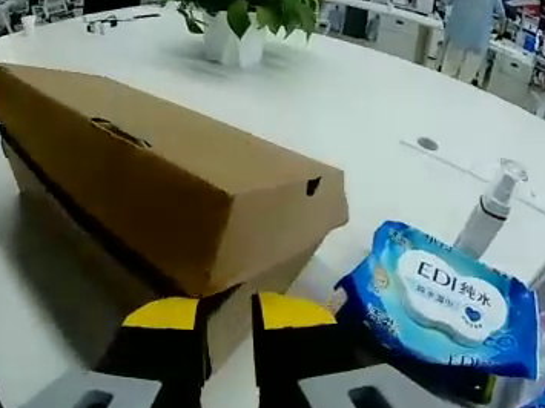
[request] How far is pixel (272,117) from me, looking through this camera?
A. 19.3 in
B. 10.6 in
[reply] A. 19.3 in
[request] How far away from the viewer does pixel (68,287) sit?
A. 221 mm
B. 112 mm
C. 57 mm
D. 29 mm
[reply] A. 221 mm
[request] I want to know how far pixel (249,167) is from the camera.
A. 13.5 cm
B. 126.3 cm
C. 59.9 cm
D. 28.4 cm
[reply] A. 13.5 cm
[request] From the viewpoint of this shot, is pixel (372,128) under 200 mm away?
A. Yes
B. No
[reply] B. No
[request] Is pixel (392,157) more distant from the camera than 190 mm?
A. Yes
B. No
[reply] A. Yes
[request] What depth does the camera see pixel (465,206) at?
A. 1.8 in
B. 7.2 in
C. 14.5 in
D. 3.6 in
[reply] C. 14.5 in
